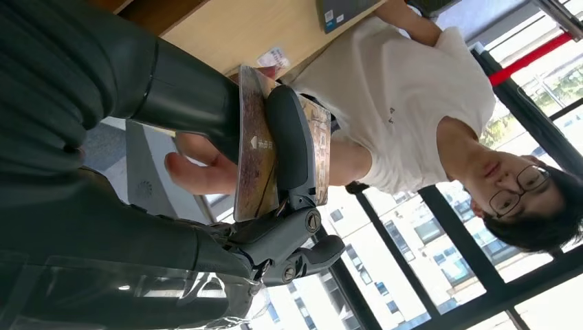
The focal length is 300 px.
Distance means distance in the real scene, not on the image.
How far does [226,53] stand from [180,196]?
980 millimetres

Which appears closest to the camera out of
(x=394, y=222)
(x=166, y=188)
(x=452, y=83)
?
(x=452, y=83)

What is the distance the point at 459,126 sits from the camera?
752mm

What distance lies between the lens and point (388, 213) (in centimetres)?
342.3

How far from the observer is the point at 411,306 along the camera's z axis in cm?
308.2

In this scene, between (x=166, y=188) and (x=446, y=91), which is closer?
(x=446, y=91)

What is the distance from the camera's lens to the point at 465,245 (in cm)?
296.4

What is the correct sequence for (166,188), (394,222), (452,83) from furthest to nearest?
(394,222) → (166,188) → (452,83)

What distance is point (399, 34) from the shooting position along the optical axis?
79.2 centimetres

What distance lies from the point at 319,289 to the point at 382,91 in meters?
3.087

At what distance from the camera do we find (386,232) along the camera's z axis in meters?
3.357

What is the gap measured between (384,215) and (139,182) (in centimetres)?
280.6

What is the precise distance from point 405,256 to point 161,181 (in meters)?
2.834

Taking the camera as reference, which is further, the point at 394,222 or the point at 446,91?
the point at 394,222

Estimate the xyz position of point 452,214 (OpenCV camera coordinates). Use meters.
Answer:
(1.689, 0.480, 3.068)

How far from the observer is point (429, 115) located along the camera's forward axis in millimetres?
769

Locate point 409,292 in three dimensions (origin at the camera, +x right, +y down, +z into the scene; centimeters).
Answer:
(126.0, 131.4, 312.4)

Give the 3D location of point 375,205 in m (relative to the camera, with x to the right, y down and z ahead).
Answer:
(0.992, 0.436, 3.481)

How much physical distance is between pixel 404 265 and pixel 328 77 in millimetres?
2951

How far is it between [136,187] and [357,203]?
9.031 feet

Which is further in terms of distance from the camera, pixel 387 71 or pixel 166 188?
pixel 166 188

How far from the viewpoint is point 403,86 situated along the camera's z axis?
77.7 cm

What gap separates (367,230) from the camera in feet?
11.362
